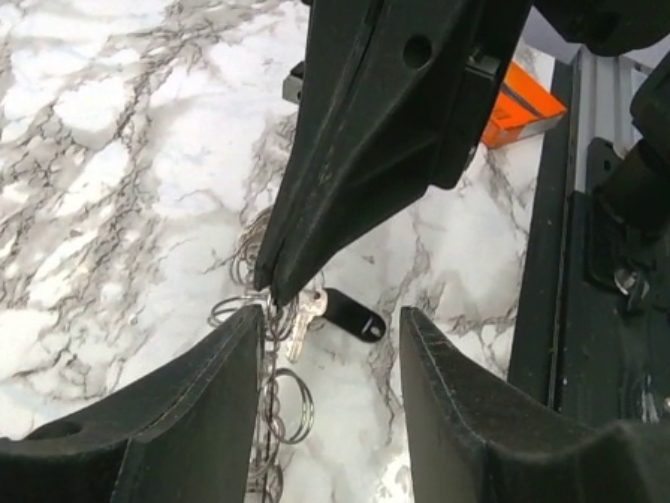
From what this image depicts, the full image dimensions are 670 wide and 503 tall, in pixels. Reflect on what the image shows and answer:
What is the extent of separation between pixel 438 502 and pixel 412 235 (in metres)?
0.353

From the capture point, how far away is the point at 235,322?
133 millimetres

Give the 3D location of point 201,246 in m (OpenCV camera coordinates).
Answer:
(-0.083, -0.003, 0.368)

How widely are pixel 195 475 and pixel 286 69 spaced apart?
0.469 metres

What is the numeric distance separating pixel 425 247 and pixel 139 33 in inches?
11.70

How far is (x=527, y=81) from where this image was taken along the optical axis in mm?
565

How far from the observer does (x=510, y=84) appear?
55.5 centimetres

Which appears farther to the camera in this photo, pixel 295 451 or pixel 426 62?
pixel 295 451

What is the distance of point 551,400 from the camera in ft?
1.214

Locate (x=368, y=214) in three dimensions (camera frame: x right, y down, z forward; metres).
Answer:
(0.012, -0.012, 0.200)

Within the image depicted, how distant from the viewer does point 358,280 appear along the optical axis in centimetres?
38.3

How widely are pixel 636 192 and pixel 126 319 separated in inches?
15.45

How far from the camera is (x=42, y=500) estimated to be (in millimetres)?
49

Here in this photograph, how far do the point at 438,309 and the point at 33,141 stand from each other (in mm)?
287

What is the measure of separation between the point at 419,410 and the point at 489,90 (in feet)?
0.410

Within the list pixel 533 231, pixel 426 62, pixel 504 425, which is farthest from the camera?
pixel 533 231

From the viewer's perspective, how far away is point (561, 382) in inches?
14.81

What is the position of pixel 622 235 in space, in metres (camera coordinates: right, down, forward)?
(0.238, -0.013, 0.474)

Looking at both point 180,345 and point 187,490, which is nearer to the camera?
point 187,490

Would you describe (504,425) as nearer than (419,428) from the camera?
Yes

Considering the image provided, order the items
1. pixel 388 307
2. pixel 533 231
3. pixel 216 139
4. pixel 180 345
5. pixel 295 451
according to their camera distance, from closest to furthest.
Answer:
pixel 295 451 → pixel 180 345 → pixel 388 307 → pixel 216 139 → pixel 533 231

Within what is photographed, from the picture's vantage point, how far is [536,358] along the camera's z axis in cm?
38.5

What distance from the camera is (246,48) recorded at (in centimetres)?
51.5
